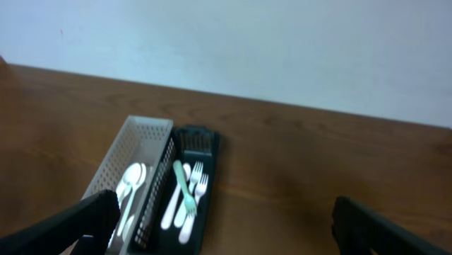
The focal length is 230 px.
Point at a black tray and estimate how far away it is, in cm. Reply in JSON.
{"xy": [195, 141], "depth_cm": 59.3}
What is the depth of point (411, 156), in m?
0.624
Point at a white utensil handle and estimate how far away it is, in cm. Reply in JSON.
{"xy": [167, 219], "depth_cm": 50.9}
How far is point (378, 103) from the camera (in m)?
0.679
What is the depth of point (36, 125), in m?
0.700
